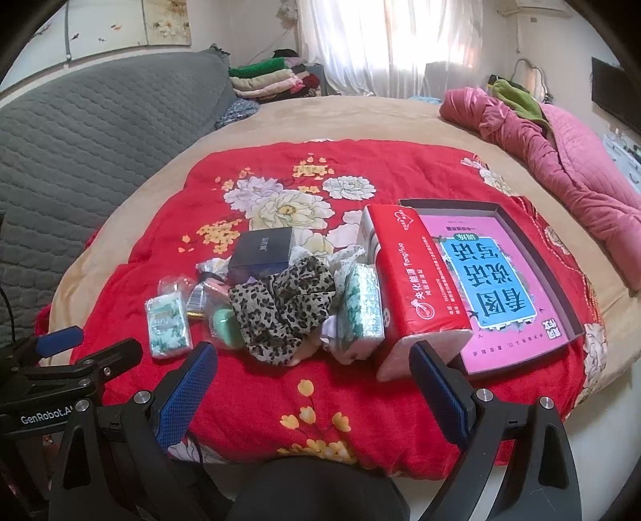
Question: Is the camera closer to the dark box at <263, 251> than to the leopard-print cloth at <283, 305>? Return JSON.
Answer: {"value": false}

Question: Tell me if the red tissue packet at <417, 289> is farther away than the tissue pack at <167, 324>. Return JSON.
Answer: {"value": false}

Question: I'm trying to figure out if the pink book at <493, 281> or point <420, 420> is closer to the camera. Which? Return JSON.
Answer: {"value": "point <420, 420>"}

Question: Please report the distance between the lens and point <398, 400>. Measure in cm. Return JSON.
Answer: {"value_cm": 20.6}

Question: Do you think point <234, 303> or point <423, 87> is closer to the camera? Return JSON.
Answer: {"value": "point <234, 303>"}

